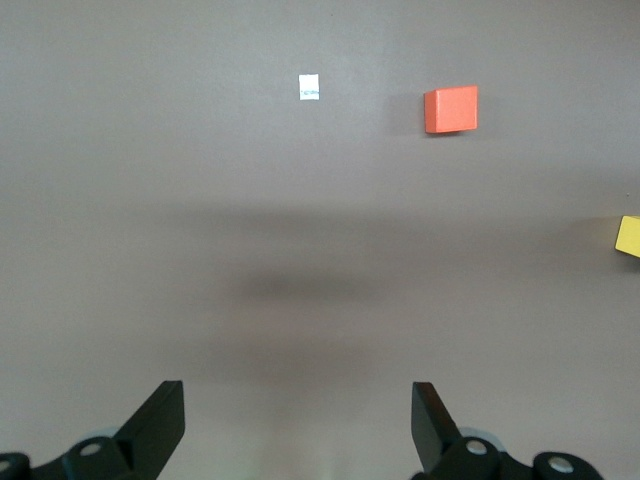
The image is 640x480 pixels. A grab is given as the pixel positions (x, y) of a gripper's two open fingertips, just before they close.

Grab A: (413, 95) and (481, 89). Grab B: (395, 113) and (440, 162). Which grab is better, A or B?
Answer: A

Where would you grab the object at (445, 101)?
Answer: [[444, 143], [451, 76]]

